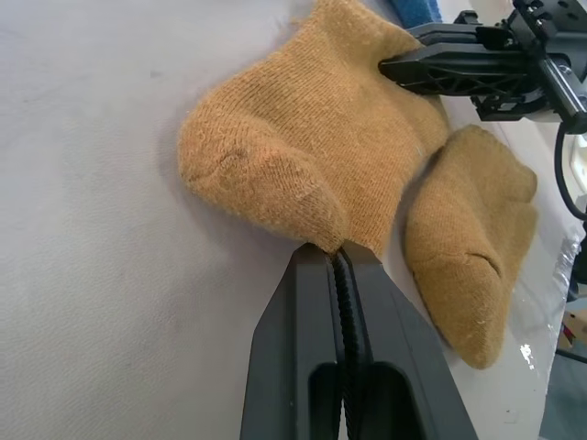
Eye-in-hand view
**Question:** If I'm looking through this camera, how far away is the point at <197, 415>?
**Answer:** 0.082 metres

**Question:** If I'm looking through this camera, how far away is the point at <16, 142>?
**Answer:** 0.078 metres

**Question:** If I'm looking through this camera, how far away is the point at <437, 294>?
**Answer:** 0.147 metres

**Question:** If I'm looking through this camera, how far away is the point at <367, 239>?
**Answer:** 0.120 metres

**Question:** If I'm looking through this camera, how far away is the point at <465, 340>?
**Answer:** 0.143 metres

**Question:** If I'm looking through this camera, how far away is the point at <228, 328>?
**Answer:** 0.093 metres

